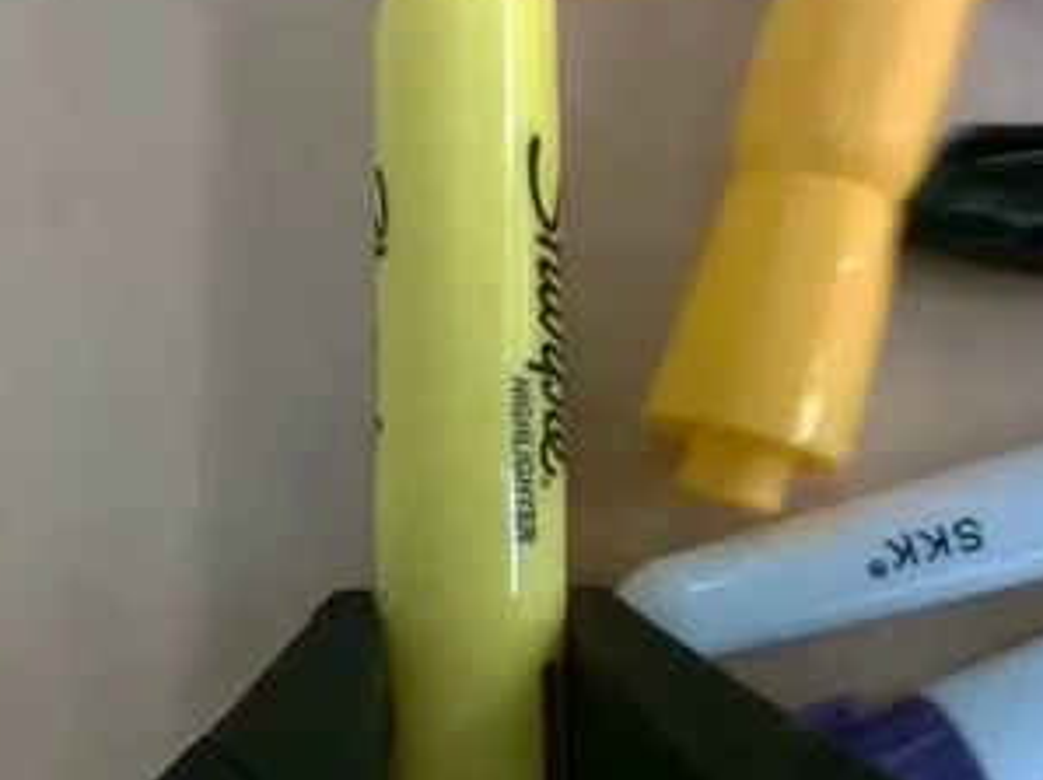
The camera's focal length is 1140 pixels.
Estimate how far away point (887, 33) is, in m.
0.09
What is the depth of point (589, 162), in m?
0.10
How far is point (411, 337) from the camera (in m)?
0.09
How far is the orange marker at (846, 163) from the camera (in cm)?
9.0
